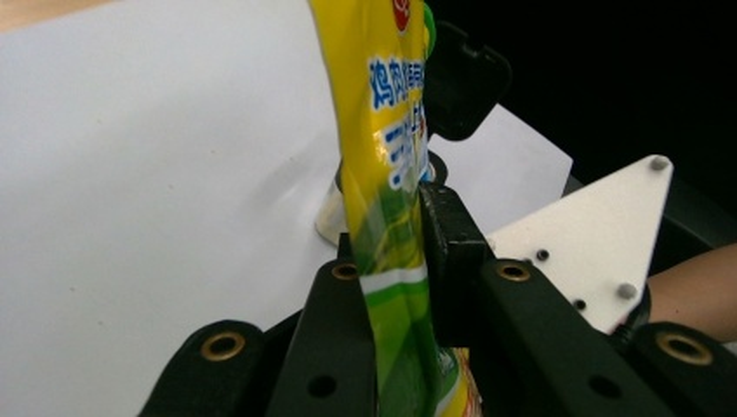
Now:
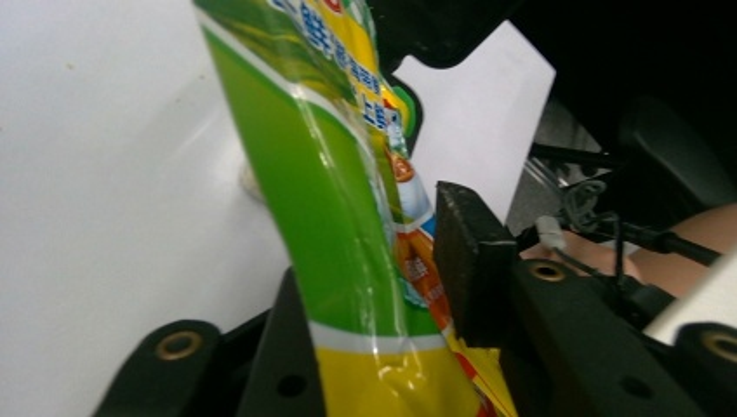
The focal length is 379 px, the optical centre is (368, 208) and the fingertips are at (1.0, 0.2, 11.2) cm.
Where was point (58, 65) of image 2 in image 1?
[205, 151]
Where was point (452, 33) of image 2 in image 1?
[461, 114]
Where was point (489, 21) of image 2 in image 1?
[488, 104]
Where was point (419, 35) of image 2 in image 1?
[438, 120]
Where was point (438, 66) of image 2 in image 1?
[456, 138]
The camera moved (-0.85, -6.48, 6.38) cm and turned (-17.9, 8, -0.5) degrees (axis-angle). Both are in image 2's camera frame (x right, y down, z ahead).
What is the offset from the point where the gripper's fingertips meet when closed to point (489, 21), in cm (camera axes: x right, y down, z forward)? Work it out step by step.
In image 1: (488, 104)
Lens distortion: small
Corrected for the turn = (488, 104) rotated by (17.9, -8, 0.5) degrees = (446, -32)
Shift in y = -32 - 21 = -53 px
Pixels from centre = -32 - 208 = -240 px
Depth = (focal length * move down - pixels from centre * move ahead) / shift = (379 * (-6.48) - (-240) * 6.38) / (-53) = (-2455.92 - (-1531.2)) / (-53) = -924.72 / (-53) = 17.4 cm
Right of the camera = (x - centre x) * depth / focal length = (489 - 368) * 17.4 / 379 = 5.6 cm
Down from the camera = (y - centre y) * depth / focal length = (21 - 208) * 17.4 / 379 = -8.6 cm
Offset = (right, down, depth) - fingertips = (5.6, -8.6, 17.4) - (1.0, 0.2, 11.2) = (4.6, -8.8, 6.2) cm
Between the fingers? no
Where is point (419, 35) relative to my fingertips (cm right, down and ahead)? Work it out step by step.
In image 1: (438, 120)
Lens distortion: small
Corrected for the turn = (438, 120) rotated by (17.9, -8, 0.5) degrees = (391, -16)
Shift in y = -16 - 35 = -51 px
Pixels from centre = -16 - 208 = -224 px
Depth = (focal length * move down - pixels from centre * move ahead) / shift = (379 * (-6.48) - (-224) * 6.38) / (-51) = (-2455.92 - (-1429.12)) / (-51) = -1026.8 / (-51) = 20.1 cm
Right of the camera = (x - centre x) * depth / focal length = (419 - 368) * 20.1 / 379 = 2.7 cm
Down from the camera = (y - centre y) * depth / focal length = (35 - 208) * 20.1 / 379 = -9.2 cm
Offset = (right, down, depth) - fingertips = (2.7, -9.2, 20.1) - (1.0, 0.2, 11.2) = (1.7, -9.4, 8.9) cm
Between the fingers? no
